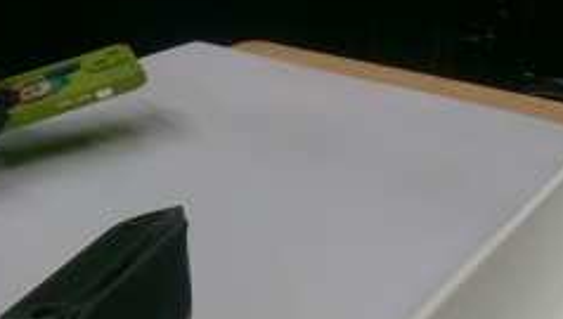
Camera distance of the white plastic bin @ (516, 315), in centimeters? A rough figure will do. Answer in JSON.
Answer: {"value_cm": 17}
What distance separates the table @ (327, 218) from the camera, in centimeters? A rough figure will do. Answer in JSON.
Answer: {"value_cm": 32}
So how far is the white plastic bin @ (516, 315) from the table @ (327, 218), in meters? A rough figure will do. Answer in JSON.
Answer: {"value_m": 0.17}
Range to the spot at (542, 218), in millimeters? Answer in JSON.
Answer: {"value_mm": 158}
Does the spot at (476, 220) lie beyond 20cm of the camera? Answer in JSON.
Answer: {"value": true}
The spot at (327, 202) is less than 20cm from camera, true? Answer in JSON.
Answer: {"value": false}
